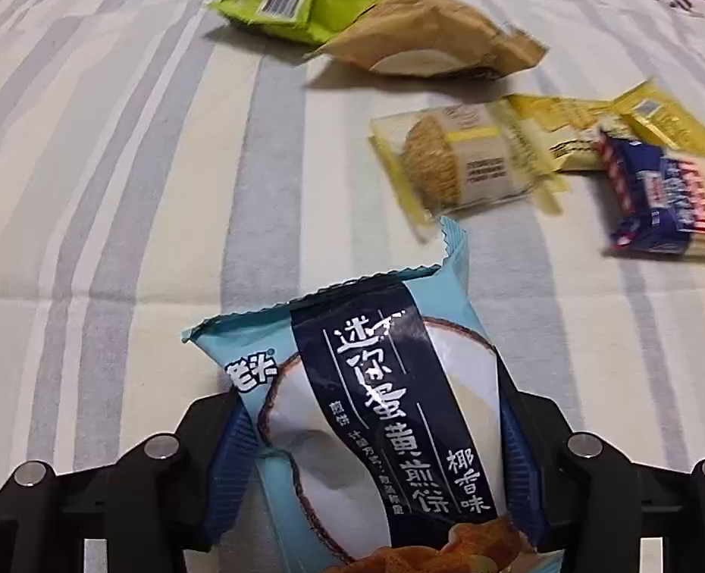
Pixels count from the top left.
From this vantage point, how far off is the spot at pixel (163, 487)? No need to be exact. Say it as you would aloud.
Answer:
three inches
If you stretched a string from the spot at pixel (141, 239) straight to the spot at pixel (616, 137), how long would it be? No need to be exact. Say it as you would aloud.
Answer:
eight inches
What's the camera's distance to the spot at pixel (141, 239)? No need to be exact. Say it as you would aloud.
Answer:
six inches
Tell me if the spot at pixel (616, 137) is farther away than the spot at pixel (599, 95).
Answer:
no
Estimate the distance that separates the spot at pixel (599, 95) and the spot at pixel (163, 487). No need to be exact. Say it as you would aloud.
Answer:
eleven inches
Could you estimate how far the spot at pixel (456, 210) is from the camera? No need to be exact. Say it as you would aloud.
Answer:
seven inches
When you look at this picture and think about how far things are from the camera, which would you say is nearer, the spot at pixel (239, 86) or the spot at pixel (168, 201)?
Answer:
the spot at pixel (168, 201)
